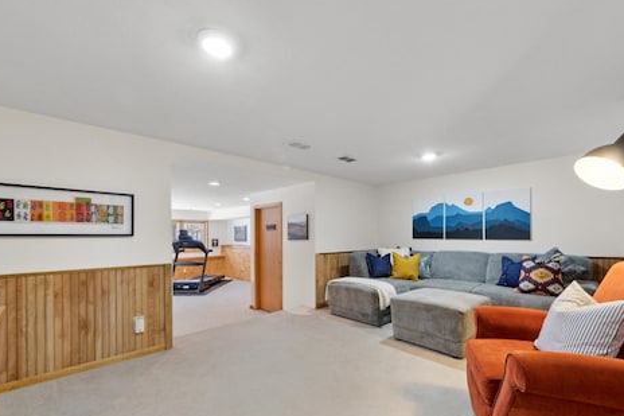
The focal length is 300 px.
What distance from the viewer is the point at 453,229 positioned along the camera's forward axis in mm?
4760

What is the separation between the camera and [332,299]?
4286mm

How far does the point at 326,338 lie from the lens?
332cm

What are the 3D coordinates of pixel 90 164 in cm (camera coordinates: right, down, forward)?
(-198, -36, 288)

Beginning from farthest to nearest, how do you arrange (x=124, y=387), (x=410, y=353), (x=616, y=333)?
(x=410, y=353)
(x=124, y=387)
(x=616, y=333)

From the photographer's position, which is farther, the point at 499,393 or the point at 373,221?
the point at 373,221

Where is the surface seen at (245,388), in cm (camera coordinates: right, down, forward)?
(-51, 141, 223)

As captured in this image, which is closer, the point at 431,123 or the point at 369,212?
the point at 431,123

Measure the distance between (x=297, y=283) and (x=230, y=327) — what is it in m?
1.32

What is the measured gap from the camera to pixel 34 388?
2315 millimetres

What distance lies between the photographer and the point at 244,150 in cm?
361

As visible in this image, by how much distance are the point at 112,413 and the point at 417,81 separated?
297 centimetres

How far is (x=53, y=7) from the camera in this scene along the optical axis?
1472 mm

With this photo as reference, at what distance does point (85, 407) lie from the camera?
2026 millimetres

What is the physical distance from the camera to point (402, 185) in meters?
5.53

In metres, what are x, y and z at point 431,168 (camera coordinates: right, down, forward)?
(1.79, -0.55, 4.48)

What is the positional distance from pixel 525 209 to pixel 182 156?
4476mm

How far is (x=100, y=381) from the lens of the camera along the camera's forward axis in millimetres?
2396

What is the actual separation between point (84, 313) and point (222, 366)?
4.31 ft

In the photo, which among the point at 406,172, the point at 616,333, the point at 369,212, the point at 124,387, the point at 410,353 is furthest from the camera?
the point at 369,212

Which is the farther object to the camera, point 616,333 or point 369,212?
point 369,212

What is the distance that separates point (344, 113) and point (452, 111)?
86cm

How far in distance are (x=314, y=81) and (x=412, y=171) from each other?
3041 millimetres
